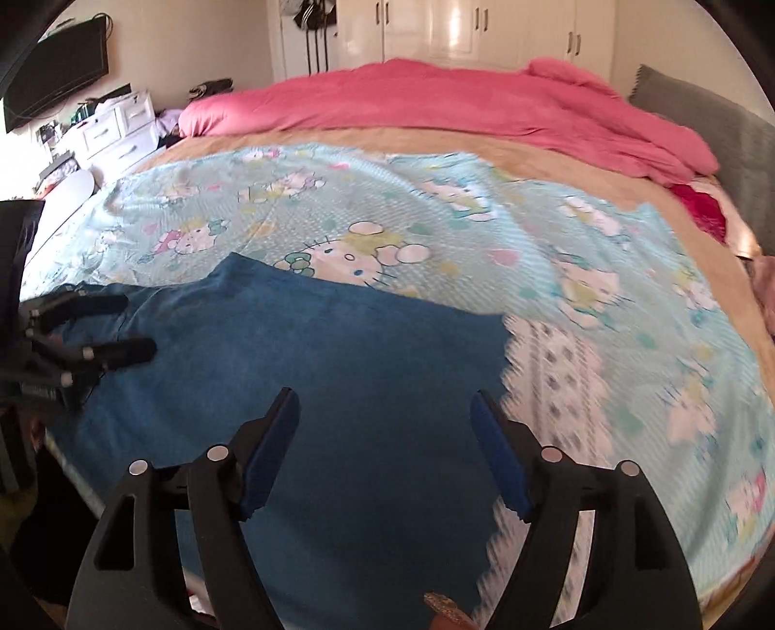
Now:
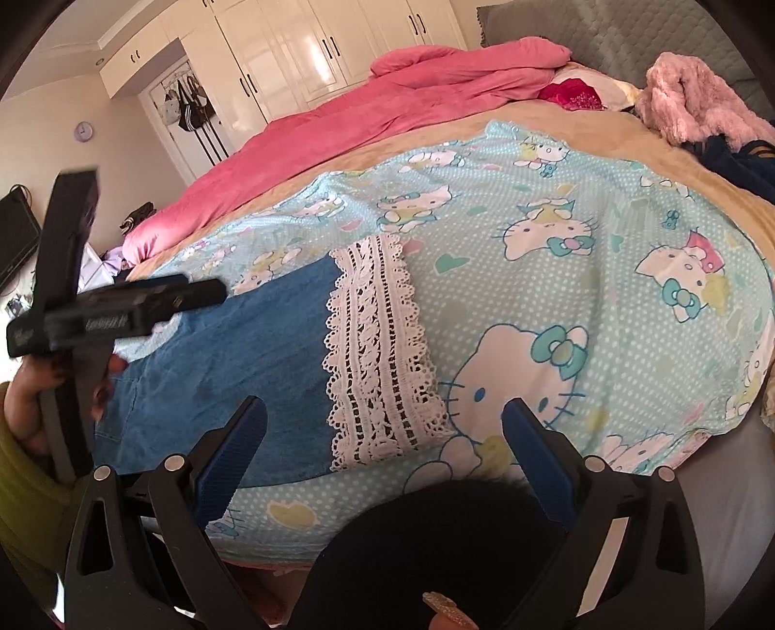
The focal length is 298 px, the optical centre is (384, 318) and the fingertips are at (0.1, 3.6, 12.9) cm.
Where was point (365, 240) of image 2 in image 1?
[559, 333]
